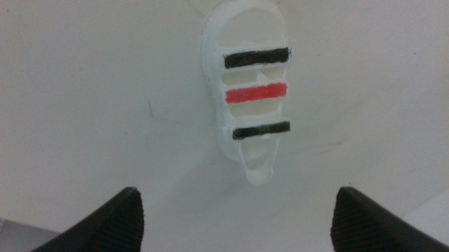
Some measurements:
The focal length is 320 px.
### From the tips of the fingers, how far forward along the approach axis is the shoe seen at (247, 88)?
8.6 centimetres

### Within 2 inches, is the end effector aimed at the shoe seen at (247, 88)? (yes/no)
yes

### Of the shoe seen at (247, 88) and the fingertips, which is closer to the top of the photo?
the shoe seen at (247, 88)

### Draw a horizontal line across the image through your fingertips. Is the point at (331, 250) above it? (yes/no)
no

